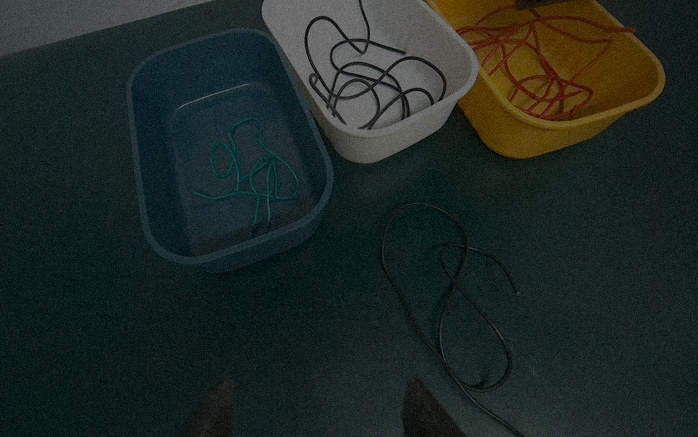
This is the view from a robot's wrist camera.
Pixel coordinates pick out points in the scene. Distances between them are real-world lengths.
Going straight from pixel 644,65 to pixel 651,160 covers 0.092m.
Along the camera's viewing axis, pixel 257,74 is 0.363m out.
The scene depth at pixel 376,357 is 0.257m.
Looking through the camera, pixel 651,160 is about 0.360m away.
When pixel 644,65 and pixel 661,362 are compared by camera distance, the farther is pixel 644,65.
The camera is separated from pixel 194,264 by 0.214m.
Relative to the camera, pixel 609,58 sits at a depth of 0.358m.
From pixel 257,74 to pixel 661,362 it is 0.467m.
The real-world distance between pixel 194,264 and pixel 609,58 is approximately 0.459m.
